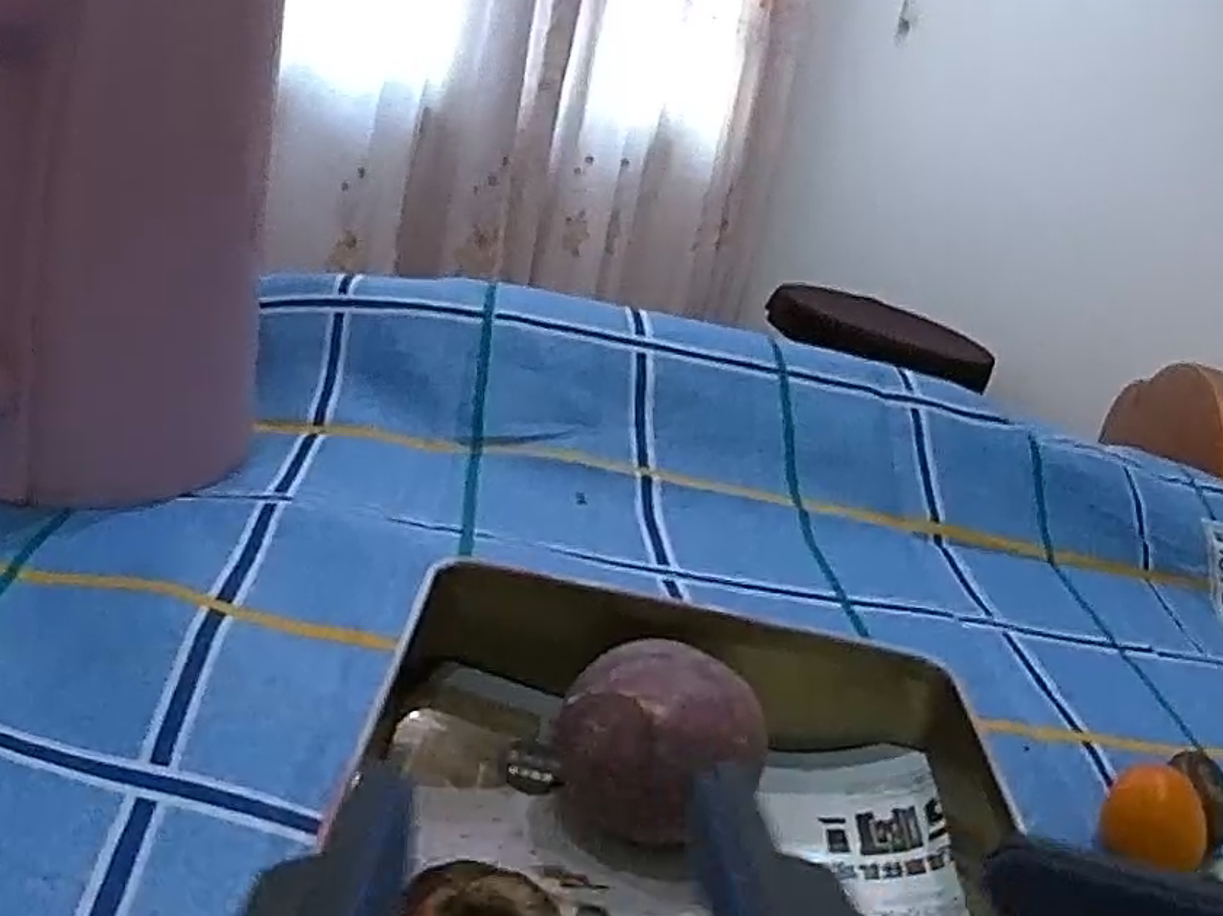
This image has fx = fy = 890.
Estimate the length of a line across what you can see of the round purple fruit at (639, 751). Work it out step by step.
Real size: about 5.3 cm
Edges: (572, 823), (723, 663)
Size in the image = sqrt((723 - 572)^2 + (823 - 663)^2) = 220 px
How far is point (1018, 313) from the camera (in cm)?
223.1
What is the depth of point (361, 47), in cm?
107.4
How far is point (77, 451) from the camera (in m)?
0.30
